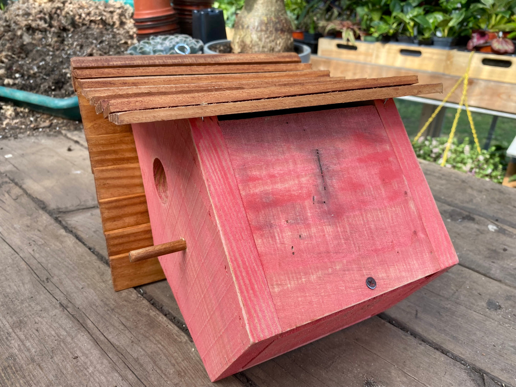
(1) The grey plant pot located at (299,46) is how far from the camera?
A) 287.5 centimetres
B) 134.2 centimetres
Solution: B) 134.2 centimetres
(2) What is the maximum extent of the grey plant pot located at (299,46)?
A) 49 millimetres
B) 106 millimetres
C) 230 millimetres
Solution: C) 230 millimetres
